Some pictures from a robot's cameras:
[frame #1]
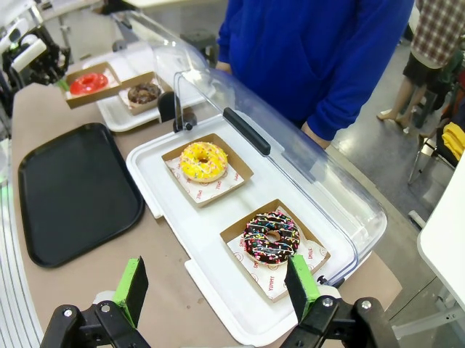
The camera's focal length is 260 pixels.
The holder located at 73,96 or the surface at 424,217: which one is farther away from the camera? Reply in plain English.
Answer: The surface at 424,217.
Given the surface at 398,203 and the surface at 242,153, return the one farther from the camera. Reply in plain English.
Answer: The surface at 398,203 is further away.
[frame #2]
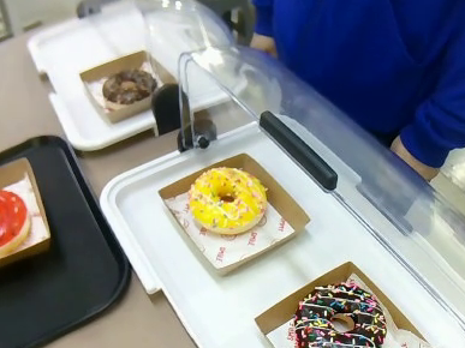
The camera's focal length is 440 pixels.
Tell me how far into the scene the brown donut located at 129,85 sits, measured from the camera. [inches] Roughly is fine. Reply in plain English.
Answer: Approximately 28 inches.
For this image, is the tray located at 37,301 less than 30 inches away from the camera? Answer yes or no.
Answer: yes
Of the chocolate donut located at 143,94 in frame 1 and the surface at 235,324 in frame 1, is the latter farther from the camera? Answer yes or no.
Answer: no
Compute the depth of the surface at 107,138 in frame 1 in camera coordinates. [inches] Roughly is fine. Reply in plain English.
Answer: The surface at 107,138 in frame 1 sits about 23 inches away.
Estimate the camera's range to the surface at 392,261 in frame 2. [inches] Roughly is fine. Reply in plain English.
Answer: Roughly 19 inches.
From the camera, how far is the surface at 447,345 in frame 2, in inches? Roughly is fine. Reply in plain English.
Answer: I'd say 16 inches.
